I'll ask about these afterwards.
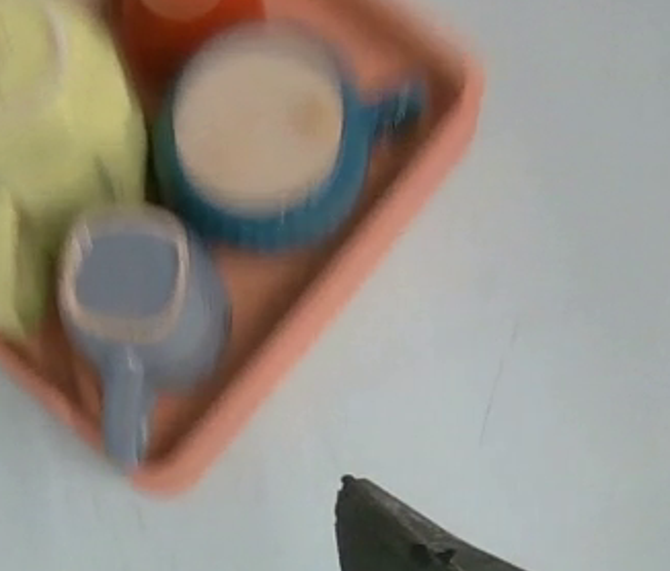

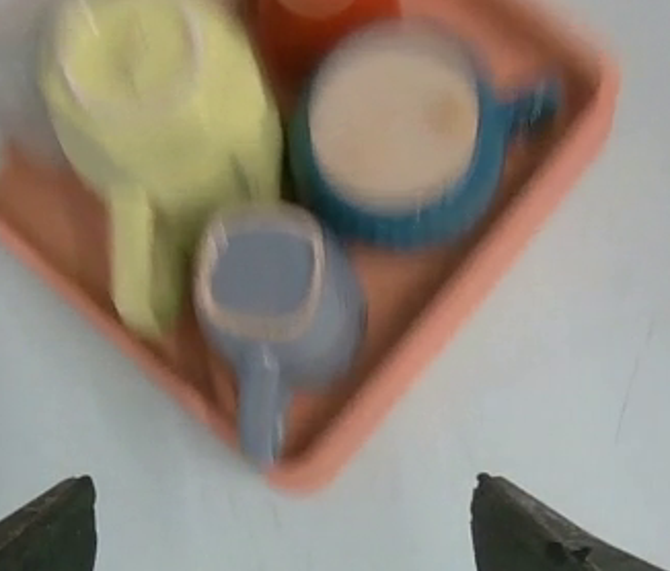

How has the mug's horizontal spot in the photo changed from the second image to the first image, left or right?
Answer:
left
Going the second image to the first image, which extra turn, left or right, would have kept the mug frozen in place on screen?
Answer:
left
